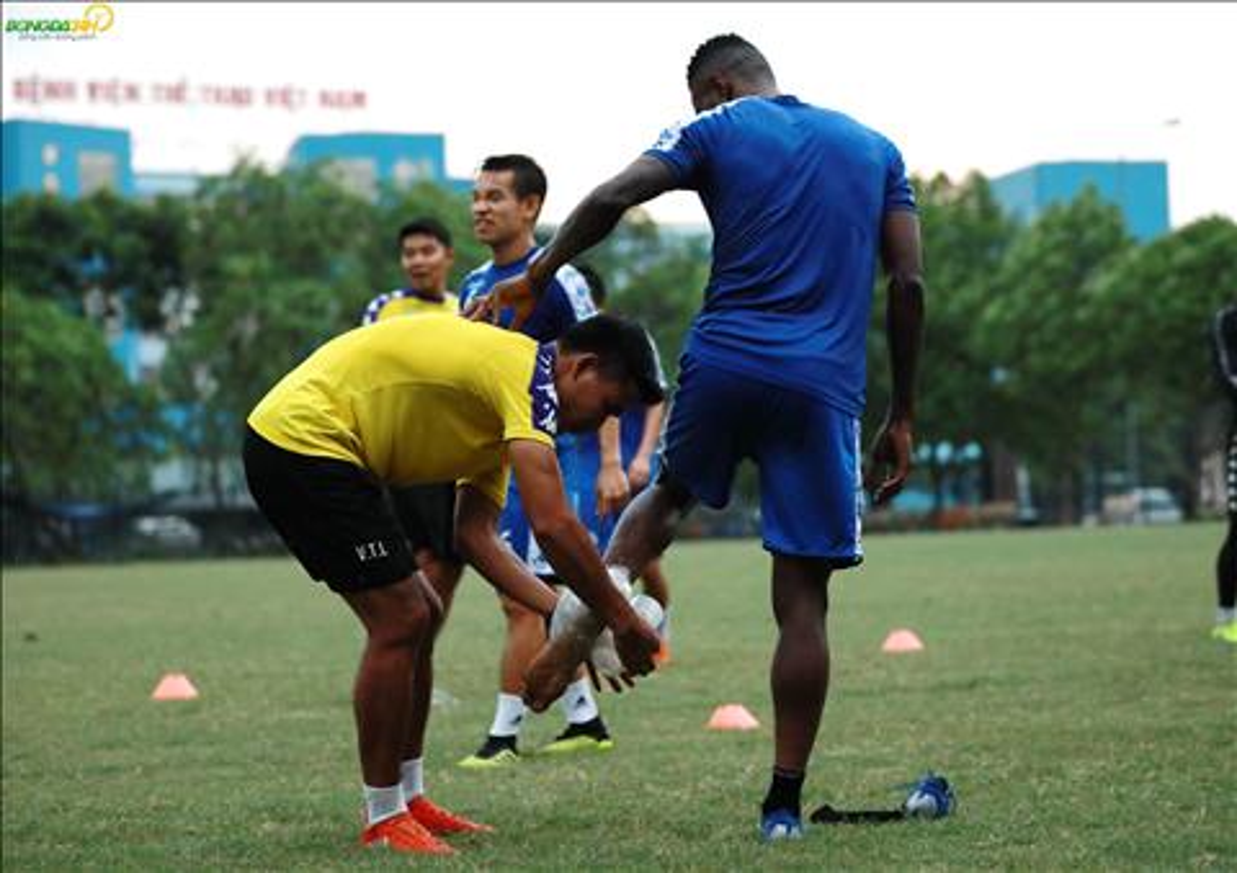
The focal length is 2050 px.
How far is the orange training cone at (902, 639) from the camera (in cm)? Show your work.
Opposite edges: (881, 645), (924, 645)
Physical span ≈ 29.0 cm
Span in pixels = 924 - 881 = 43 px
Distance = focal length · physical span / span in pixels = 2050 · 29.0 / 43 = 1382.6 cm
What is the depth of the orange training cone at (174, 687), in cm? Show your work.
Opposite edges: (151, 694), (198, 693)
Physical span ≈ 28.6 cm
Span in pixels = √((198 - 151)² + (694 - 693)²) = 47 px
Distance = focal length · physical span / span in pixels = 2050 · 28.6 / 47 = 1247.4 cm
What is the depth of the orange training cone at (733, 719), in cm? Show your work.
Opposite edges: (706, 724), (759, 724)
Physical span ≈ 24.7 cm
Span in pixels = 759 - 706 = 53 px
Distance = focal length · physical span / span in pixels = 2050 · 24.7 / 53 = 955.4 cm
